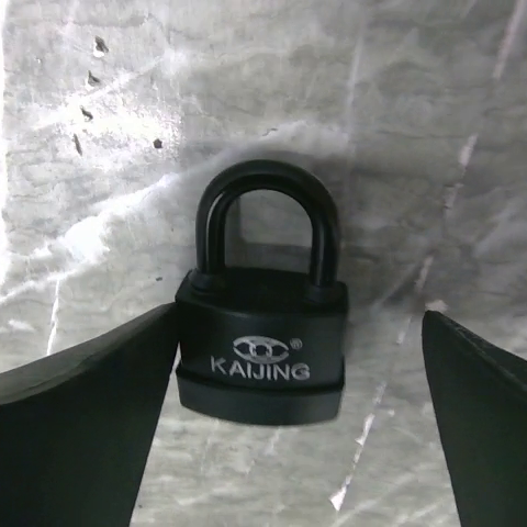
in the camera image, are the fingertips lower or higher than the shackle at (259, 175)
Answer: lower
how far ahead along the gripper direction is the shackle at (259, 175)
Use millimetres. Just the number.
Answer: 14
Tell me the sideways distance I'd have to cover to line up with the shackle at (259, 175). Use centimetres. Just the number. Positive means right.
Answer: -1.0
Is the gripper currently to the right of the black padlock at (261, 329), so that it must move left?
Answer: yes
